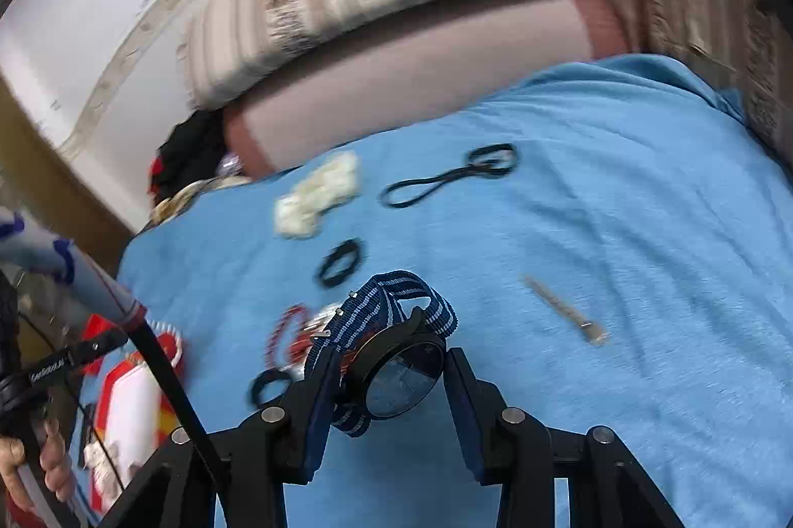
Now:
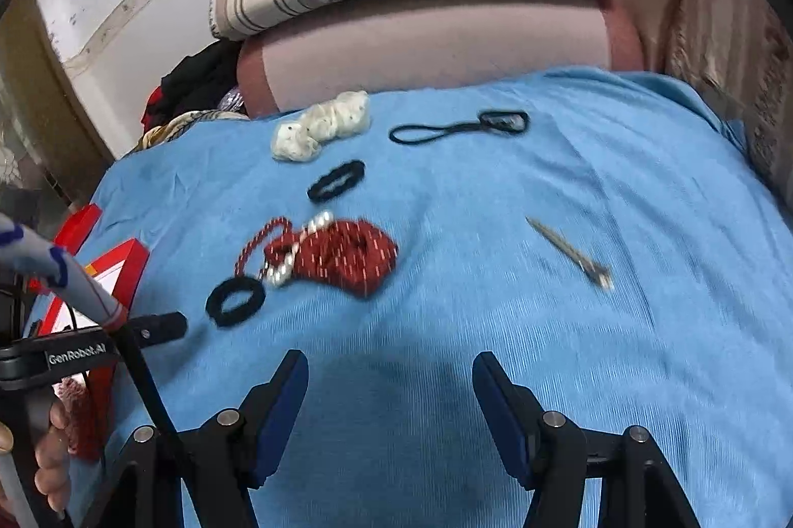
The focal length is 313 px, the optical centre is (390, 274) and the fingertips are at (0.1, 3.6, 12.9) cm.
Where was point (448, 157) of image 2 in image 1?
[442, 217]
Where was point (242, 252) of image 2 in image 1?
[269, 343]
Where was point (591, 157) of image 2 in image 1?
[583, 189]
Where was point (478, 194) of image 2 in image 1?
[474, 258]
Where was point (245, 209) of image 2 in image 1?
[263, 296]
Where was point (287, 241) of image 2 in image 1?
[306, 334]
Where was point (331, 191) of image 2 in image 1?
[337, 276]
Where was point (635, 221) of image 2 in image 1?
[631, 262]
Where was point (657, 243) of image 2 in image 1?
[654, 284]
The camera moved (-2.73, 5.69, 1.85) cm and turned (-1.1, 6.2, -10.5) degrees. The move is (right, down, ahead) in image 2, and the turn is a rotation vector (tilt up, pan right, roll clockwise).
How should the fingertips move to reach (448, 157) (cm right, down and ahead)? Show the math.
Match in image 1: (442, 217)
Lens distortion: too large to triangulate
Estimated depth ≈ 27.5 cm
Right of the camera ≈ 5.5 cm
Down from the camera ≈ -10.9 cm
Offset = (right, down, depth) - fingertips = (5.5, -10.9, 27.5) - (0.1, 3.6, 12.9) = (5.4, -14.5, 14.6) cm
Would closing now pinch that exact spot? no
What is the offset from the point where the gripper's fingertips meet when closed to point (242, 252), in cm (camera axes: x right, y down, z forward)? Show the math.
Match in image 1: (269, 343)
Lens distortion: too large to triangulate
Estimated depth ≈ 25.7 cm
Right of the camera ≈ -13.1 cm
Down from the camera ≈ -1.9 cm
Offset = (right, down, depth) - fingertips = (-13.1, -1.9, 25.7) - (0.1, 3.6, 12.9) = (-13.2, -5.5, 12.8) cm
Would closing now pinch that exact spot? no
